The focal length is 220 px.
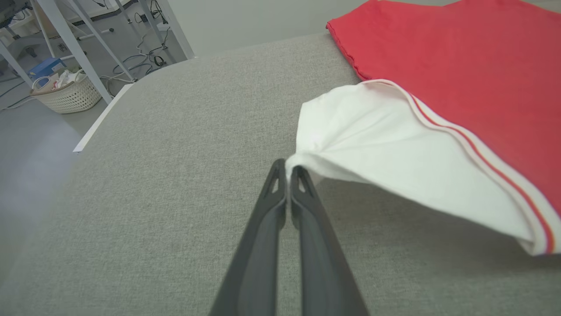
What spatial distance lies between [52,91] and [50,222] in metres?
1.210

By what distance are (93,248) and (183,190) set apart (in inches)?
3.63

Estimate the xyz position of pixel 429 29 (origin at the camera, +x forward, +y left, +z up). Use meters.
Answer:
(0.276, -0.200, 0.163)

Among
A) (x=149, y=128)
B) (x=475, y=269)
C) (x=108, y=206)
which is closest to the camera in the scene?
(x=475, y=269)

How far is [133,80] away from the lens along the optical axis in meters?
1.205

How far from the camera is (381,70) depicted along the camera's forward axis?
24.0cm

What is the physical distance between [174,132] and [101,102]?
1.250 m

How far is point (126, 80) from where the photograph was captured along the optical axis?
48.01 inches

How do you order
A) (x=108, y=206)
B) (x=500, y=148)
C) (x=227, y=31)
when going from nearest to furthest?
(x=500, y=148) → (x=108, y=206) → (x=227, y=31)

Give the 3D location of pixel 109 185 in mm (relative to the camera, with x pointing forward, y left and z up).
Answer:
(226, 185, -37)

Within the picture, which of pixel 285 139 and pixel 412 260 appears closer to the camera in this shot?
pixel 412 260

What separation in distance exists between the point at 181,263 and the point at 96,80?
1101 millimetres

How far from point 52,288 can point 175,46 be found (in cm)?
163.7

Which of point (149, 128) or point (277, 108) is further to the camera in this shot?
point (149, 128)

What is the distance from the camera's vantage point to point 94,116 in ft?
3.502

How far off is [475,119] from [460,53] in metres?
0.111

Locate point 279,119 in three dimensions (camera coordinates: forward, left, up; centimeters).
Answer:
(23.0, 0.1, 3.4)

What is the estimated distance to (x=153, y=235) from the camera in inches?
7.02

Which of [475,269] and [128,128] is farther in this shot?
[128,128]

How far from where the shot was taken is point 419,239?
14.4cm

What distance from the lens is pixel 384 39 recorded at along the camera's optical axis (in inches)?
11.11

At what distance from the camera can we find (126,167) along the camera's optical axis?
9.33 inches

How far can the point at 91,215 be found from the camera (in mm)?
206
